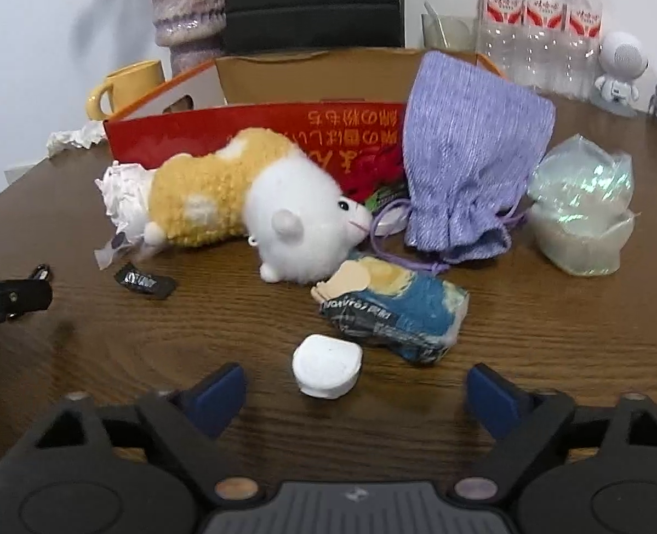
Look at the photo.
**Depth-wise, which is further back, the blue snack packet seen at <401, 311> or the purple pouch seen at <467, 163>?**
The purple pouch

